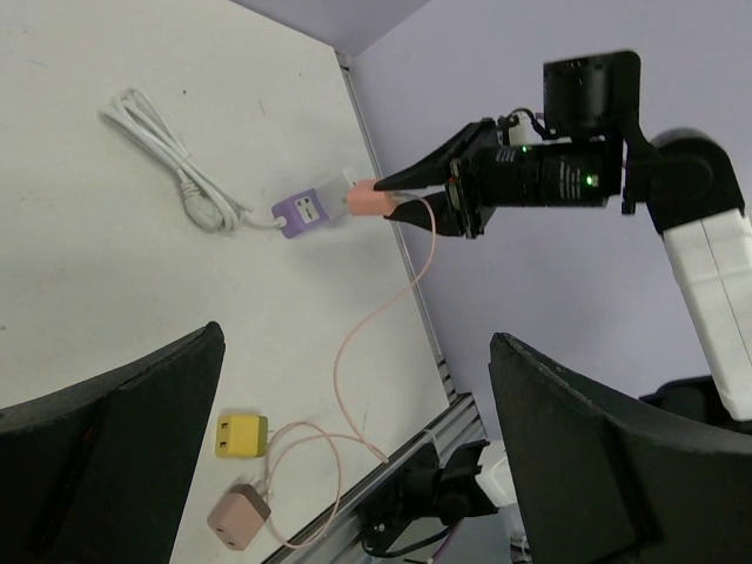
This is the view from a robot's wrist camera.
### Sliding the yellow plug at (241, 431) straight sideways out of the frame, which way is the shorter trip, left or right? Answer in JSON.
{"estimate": "left"}

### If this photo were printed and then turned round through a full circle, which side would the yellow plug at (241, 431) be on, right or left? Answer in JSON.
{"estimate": "left"}

